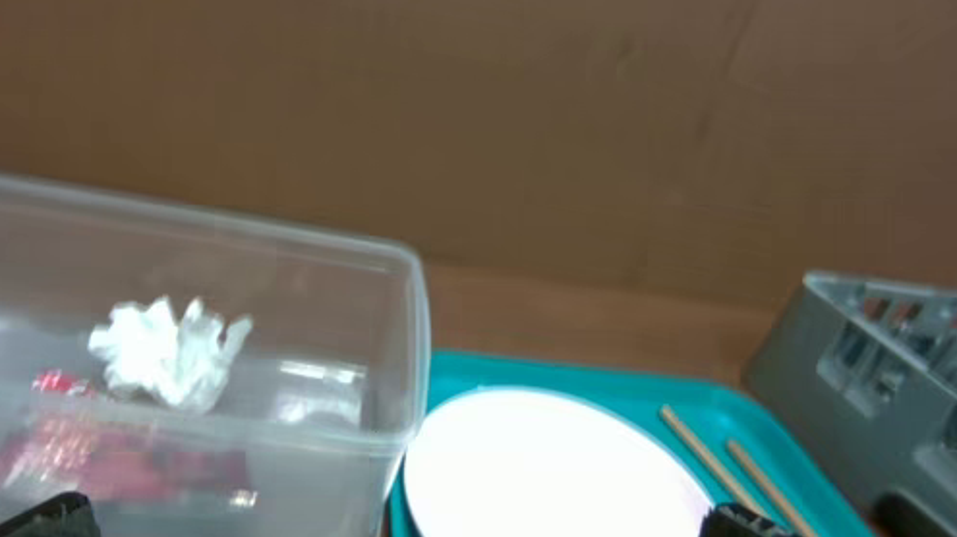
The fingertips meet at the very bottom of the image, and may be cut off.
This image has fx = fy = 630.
- In which direction and by how much should the end effector translate sideways to align with the white tissue wad?
[1] left by 13.5 cm
[2] right by 13.5 cm
- 1
- For the white plate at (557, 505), what's the left/right correction for the gripper?
[1] left by 9.2 cm
[2] right by 9.2 cm
- 2
- Along the gripper's axis, how far is the white tissue wad ahead of the jaws?
[1] 11.3 cm
[2] 23.8 cm
[3] 105.3 cm
[4] 50.0 cm
- 2
- how far is the white plate in front of gripper along the direction its pointing
[1] 77.1 cm
[2] 11.0 cm
[3] 40.3 cm
[4] 21.0 cm
- 4
